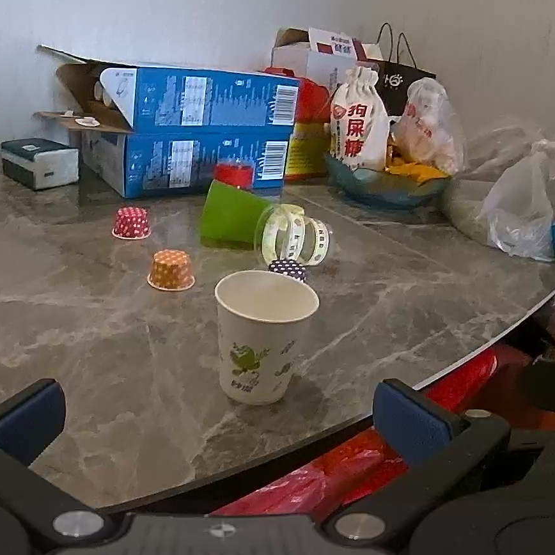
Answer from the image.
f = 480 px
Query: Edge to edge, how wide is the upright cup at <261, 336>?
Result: About 6.2 cm.
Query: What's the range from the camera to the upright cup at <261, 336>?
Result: Roughly 30.5 cm.
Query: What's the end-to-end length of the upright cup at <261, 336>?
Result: Around 9.8 cm, longest side.
